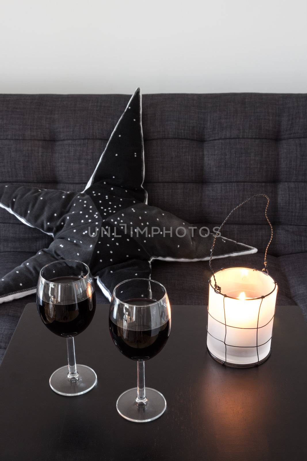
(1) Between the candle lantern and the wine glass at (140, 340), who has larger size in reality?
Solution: candle lantern
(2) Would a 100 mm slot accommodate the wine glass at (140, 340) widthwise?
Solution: yes
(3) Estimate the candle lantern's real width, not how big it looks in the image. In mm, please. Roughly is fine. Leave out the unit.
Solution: 91
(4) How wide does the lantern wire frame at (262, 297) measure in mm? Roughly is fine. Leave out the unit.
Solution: 87
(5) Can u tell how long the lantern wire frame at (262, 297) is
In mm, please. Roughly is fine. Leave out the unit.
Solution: 234
